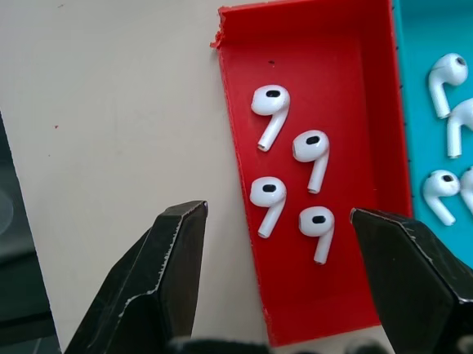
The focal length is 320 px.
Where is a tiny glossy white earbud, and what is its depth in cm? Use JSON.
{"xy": [316, 219], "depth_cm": 16.3}
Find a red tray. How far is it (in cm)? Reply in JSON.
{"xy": [327, 49], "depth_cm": 15.9}
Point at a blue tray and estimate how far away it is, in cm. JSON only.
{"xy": [467, 24], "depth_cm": 16.2}
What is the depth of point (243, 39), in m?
0.154
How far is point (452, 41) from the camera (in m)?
0.162
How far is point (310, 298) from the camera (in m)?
0.171
